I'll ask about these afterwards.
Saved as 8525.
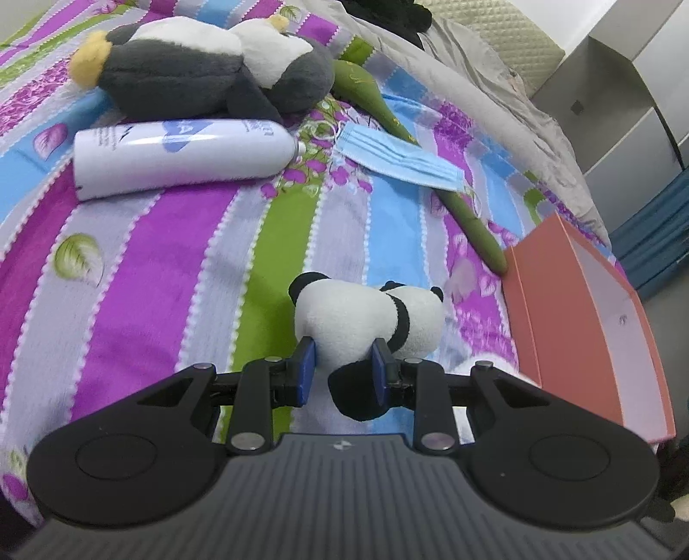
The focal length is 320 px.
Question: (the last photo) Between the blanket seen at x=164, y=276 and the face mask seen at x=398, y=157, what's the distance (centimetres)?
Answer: 33.0

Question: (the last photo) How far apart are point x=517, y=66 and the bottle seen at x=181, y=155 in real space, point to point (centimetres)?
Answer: 206.6

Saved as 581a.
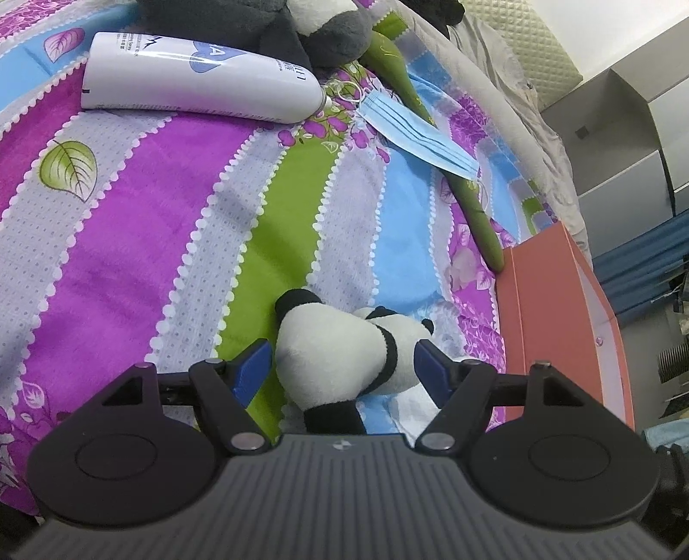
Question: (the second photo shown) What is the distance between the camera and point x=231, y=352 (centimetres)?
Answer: 17.0

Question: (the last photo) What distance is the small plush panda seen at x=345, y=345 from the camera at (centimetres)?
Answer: 14.2

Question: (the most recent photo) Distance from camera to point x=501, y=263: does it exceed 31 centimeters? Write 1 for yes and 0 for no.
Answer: 1

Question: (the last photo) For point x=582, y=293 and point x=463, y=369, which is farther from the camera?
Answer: point x=582, y=293

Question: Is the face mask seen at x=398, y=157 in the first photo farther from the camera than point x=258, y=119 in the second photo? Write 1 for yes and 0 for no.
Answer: 1

